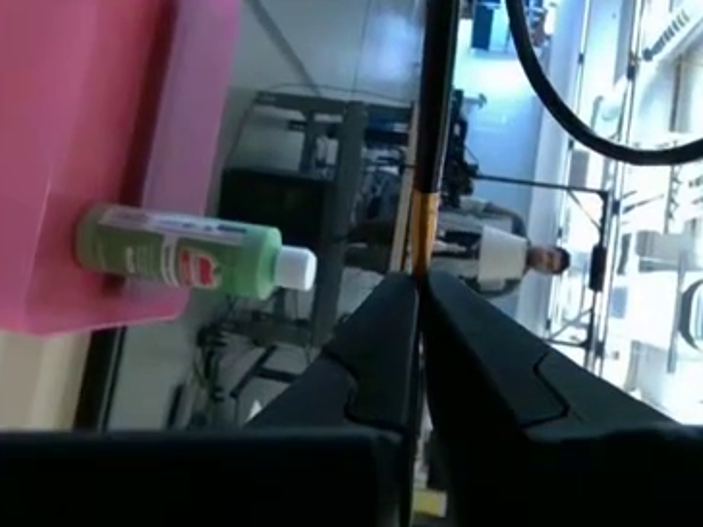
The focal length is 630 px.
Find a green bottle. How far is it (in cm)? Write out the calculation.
Location: (167, 248)
Endpoints: (76, 233), (316, 272)
Span in pixels = sqrt((316 - 76)**2 + (272 - 233)**2) = 243 px
Physical span ~ 16.6 cm
Distance from the camera = focal length * physical span / span in pixels = 630 * 16.6 / 243 = 43.0 cm
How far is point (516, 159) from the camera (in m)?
3.81
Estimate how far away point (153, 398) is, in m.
2.48
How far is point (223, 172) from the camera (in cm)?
286.4
